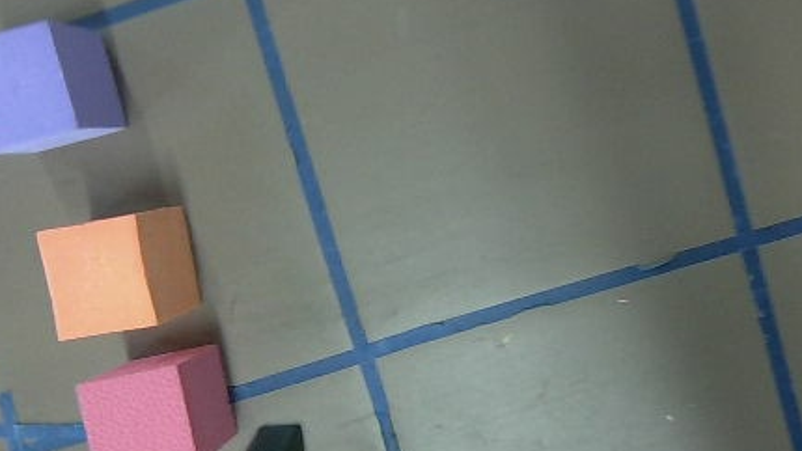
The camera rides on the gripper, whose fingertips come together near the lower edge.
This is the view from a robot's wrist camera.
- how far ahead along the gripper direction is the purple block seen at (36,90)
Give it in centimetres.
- 32.1 centimetres.
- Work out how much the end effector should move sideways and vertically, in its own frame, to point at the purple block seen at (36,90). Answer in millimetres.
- Left 272 millimetres; up 45 millimetres.
